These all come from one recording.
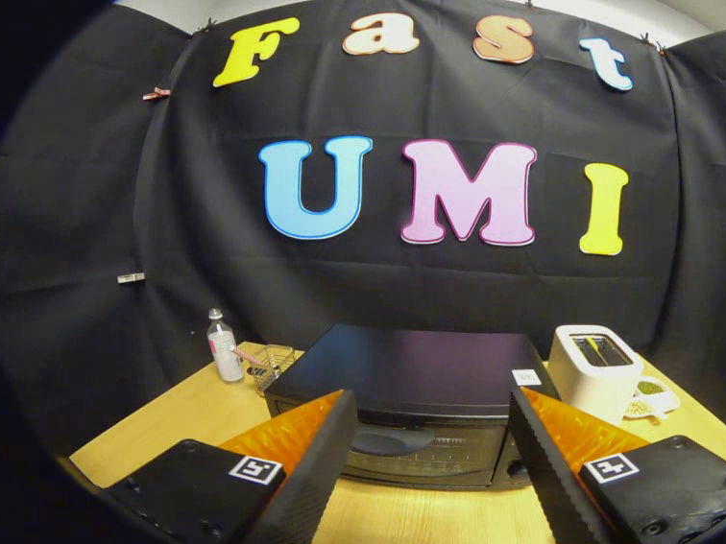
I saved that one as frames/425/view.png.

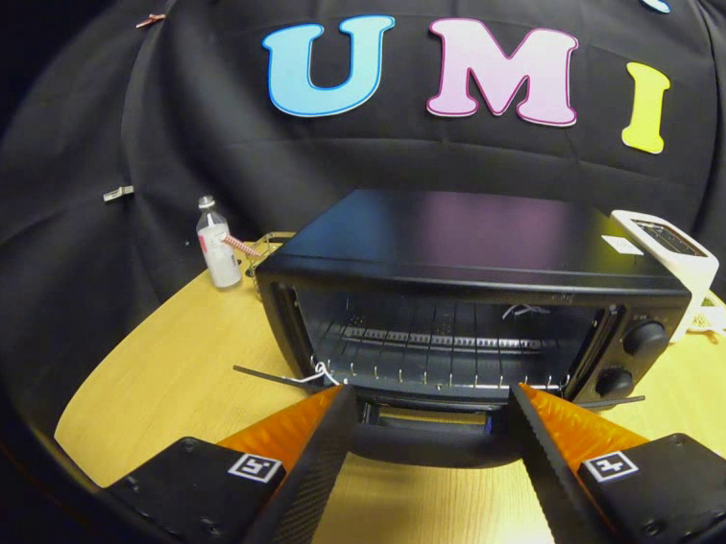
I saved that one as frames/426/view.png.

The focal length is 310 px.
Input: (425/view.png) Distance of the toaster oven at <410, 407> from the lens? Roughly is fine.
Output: 27 cm
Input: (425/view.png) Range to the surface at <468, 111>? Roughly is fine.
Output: 70 cm
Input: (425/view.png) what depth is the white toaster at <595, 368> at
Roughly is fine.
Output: 32 cm
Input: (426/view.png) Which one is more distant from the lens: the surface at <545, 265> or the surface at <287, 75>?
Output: The surface at <287, 75>
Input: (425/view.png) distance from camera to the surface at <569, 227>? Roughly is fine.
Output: 71 cm
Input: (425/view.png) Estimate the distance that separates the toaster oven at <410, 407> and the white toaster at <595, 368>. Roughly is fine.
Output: 28 cm
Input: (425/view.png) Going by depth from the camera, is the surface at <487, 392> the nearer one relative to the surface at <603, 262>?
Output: Yep
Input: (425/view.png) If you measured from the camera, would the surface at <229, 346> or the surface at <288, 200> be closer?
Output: The surface at <229, 346>
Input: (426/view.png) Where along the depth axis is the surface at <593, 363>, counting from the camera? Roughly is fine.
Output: 19 cm
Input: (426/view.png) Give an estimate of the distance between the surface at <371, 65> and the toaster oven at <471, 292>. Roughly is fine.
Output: 67 cm
